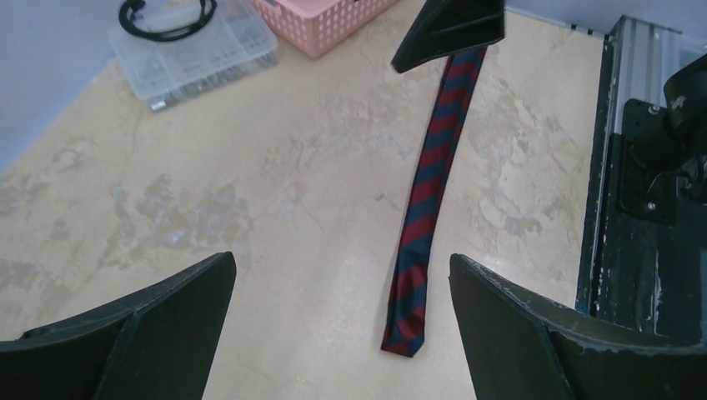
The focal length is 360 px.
Forward gap along the gripper's axis between gripper tips and the pink basket at (315, 22)?
Answer:
42.2 cm
Is the arm lined up on the pink basket at (315, 22), give or take 4 cm?
Answer:
no
